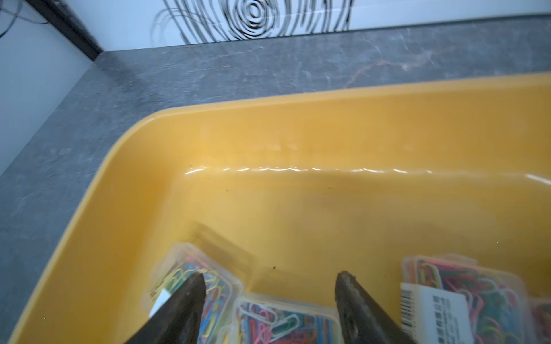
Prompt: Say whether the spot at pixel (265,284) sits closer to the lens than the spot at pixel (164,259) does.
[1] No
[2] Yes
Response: 2

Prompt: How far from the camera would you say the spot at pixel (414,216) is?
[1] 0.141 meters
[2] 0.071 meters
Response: 1

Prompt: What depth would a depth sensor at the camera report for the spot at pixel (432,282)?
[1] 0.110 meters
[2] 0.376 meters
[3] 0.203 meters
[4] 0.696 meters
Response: 1

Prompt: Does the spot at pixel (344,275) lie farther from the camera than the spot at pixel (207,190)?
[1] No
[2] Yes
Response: 1

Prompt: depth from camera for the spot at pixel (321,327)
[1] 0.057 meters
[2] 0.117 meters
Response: 2

